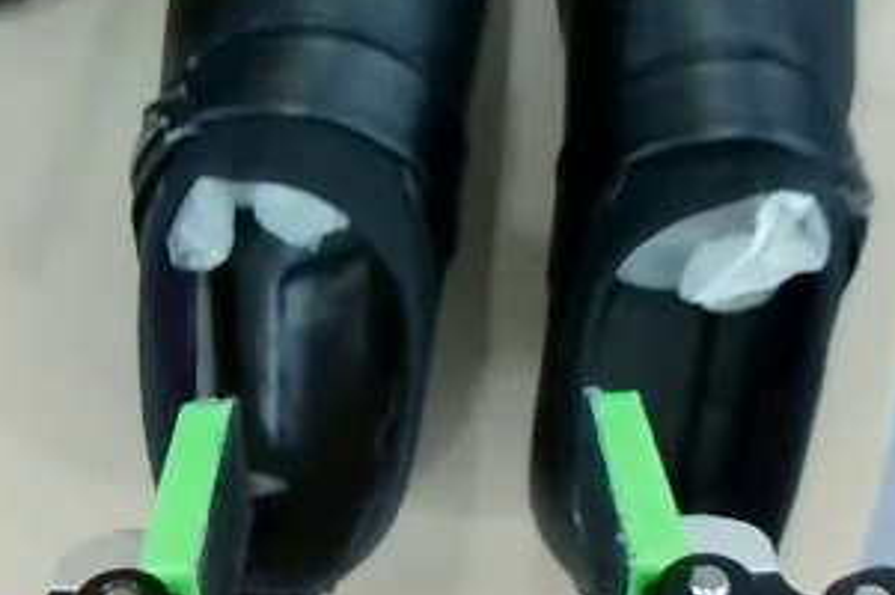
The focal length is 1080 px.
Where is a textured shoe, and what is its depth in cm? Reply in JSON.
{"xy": [712, 188], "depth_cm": 22.1}
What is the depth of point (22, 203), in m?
0.322
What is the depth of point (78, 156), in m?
0.320
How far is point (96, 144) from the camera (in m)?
0.320
